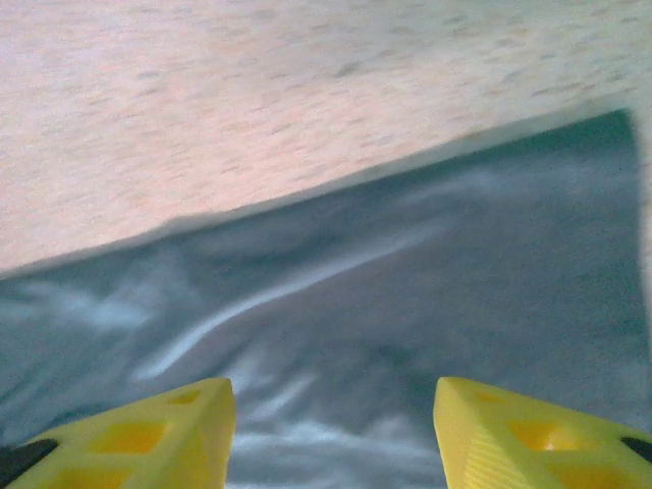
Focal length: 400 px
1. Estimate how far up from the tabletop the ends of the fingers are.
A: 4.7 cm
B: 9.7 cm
B
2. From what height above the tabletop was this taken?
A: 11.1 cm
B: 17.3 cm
B
